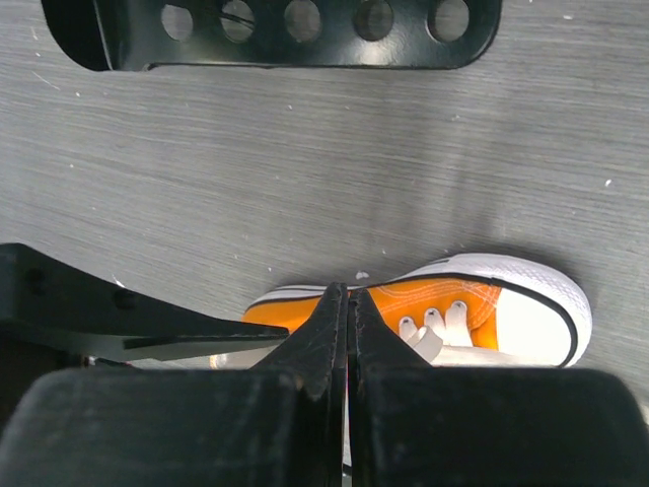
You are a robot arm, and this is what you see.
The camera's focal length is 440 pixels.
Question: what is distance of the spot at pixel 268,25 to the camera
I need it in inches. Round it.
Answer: 11 inches

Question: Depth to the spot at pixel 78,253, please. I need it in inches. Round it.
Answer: 19 inches

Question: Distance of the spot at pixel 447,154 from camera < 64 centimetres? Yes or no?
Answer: Yes

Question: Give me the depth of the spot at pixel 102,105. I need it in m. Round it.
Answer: 0.40 metres

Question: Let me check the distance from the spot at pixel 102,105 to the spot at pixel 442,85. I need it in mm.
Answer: 303 millimetres

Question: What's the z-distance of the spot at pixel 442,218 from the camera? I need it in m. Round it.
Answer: 0.28 metres

